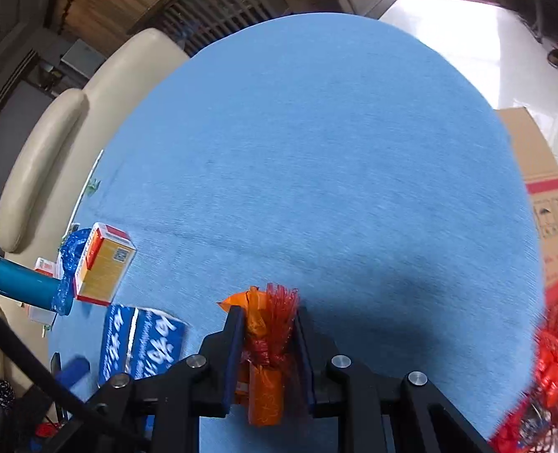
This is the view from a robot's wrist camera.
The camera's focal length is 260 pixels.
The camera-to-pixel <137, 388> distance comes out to 59 mm.
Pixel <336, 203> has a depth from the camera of 146 mm.
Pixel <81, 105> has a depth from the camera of 515 mm.
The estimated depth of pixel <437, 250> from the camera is 107 mm.
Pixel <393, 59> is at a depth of 171 mm.
